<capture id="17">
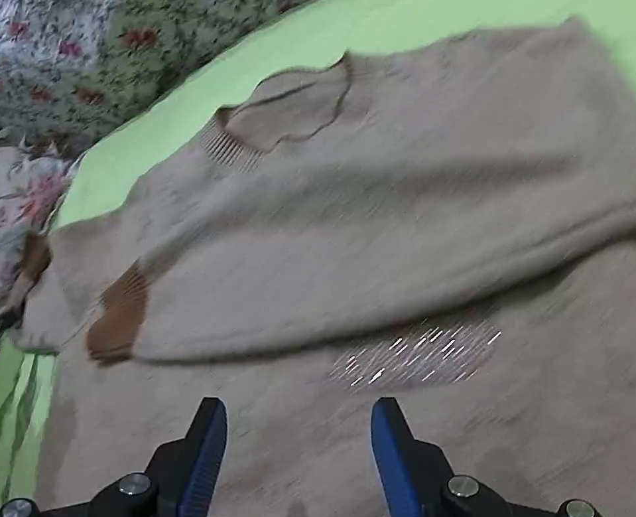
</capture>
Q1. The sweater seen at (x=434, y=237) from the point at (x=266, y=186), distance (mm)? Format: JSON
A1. {"estimate_mm": 141}

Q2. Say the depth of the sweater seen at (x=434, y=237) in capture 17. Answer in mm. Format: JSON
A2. {"estimate_mm": 189}

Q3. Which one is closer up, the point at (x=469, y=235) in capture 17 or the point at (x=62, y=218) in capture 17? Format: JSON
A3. {"estimate": "point at (x=469, y=235) in capture 17"}

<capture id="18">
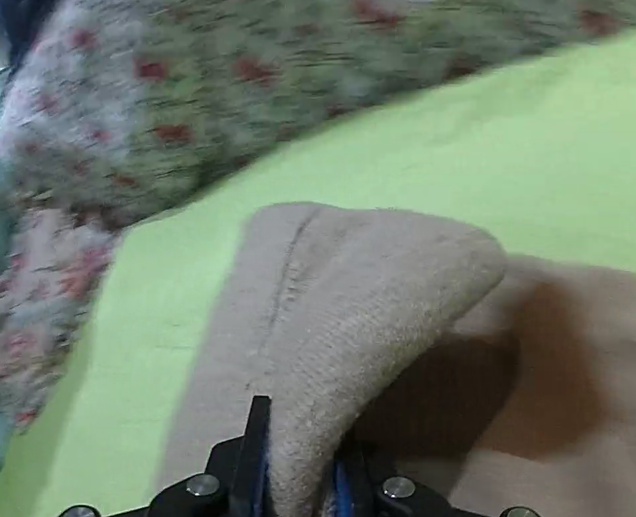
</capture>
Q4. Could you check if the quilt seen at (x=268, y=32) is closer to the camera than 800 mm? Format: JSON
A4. {"estimate": true}

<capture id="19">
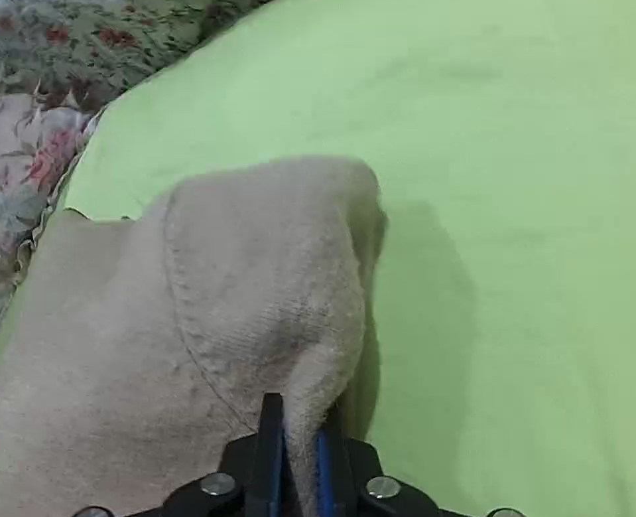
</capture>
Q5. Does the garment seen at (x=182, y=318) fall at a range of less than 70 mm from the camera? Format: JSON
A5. {"estimate": false}

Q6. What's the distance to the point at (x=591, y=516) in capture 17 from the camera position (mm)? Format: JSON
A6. {"estimate_mm": 59}

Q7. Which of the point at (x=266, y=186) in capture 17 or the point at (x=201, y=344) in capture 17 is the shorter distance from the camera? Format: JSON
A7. {"estimate": "point at (x=201, y=344) in capture 17"}

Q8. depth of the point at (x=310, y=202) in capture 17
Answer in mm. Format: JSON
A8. {"estimate_mm": 255}

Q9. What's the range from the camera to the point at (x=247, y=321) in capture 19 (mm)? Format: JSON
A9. {"estimate_mm": 118}

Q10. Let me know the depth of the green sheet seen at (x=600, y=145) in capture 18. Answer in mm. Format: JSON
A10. {"estimate_mm": 212}

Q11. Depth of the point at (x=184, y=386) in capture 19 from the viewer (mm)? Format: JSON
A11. {"estimate_mm": 120}

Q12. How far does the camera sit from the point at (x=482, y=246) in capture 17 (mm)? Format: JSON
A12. {"estimate_mm": 166}

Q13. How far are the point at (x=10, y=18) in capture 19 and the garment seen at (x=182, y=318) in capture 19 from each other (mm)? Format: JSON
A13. {"estimate_mm": 589}

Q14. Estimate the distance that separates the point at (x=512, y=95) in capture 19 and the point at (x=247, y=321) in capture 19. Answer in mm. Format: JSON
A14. {"estimate_mm": 149}

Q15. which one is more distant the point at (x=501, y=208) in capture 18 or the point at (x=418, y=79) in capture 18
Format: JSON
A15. {"estimate": "point at (x=418, y=79) in capture 18"}

